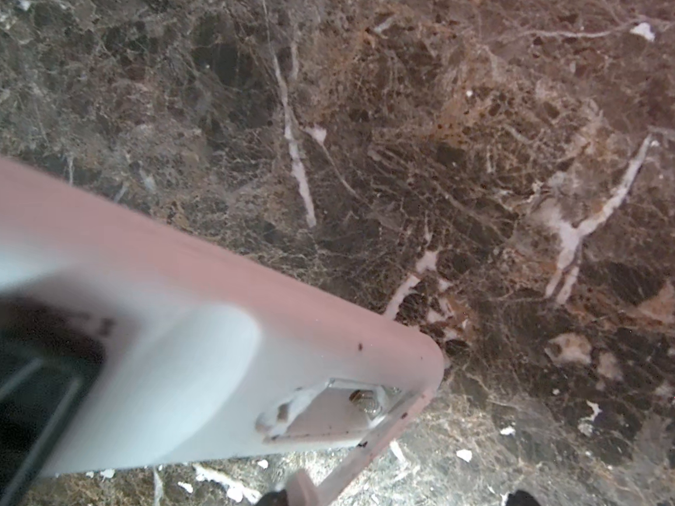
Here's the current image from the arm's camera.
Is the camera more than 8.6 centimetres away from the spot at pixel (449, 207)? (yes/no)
yes
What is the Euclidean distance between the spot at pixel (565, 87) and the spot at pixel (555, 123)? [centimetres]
1.4
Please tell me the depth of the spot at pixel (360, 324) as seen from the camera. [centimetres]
10.4
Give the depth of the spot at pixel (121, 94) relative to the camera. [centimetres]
24.8
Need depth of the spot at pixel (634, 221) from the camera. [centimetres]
14.0
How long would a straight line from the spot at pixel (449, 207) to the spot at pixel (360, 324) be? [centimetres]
8.6
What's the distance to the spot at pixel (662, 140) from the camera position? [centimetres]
14.0
